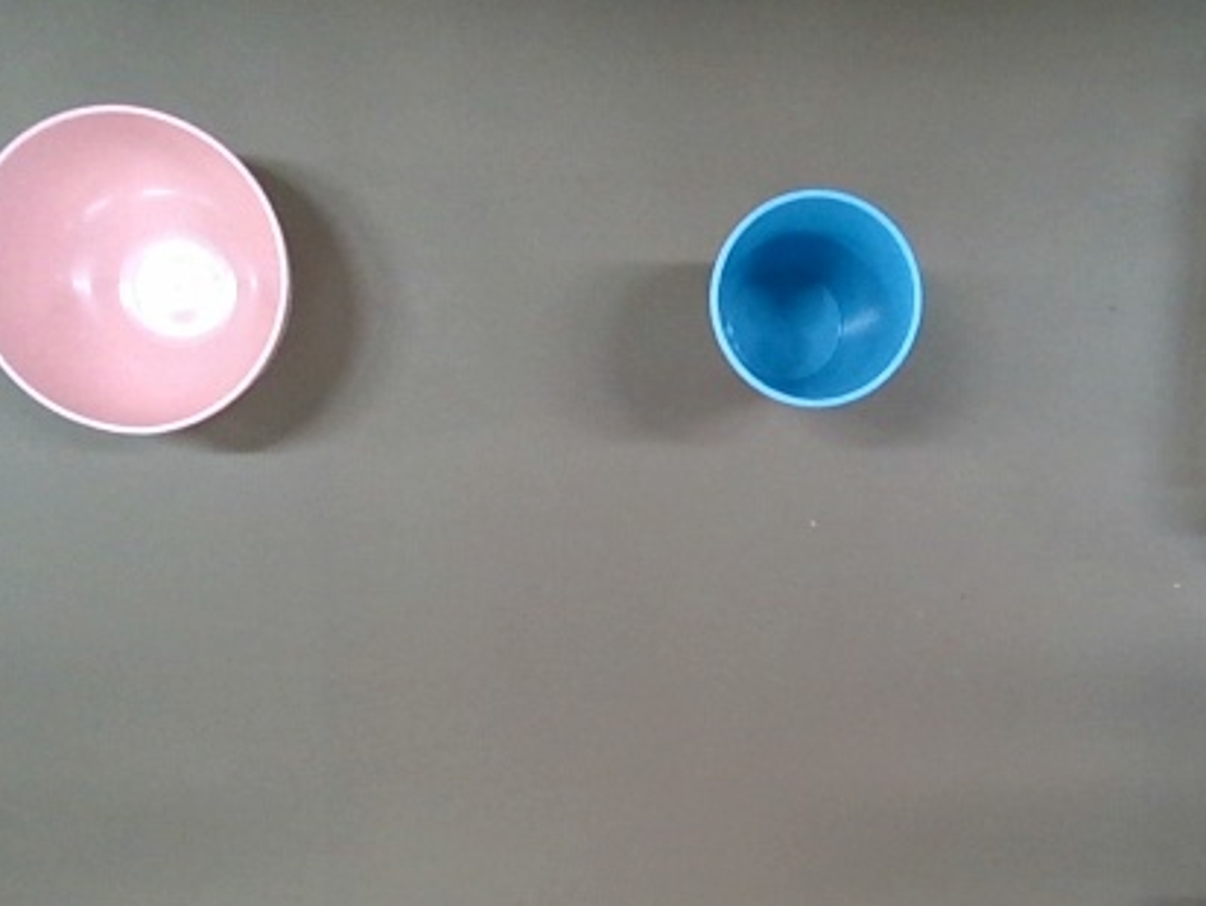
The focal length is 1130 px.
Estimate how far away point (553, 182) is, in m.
0.530
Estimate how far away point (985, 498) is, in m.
0.562
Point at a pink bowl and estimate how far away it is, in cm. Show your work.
Position in the image: (121, 264)
Opposite edges: (45, 403), (206, 135)
Size in pixels = sqrt((206 - 45)^2 + (403 - 135)^2) = 313 px
Actual size: about 13.5 cm
Distance = focal length * actual size / size in pixels = 1130 * 13.5 / 313 = 48.7 cm
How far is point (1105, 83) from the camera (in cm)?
53.7
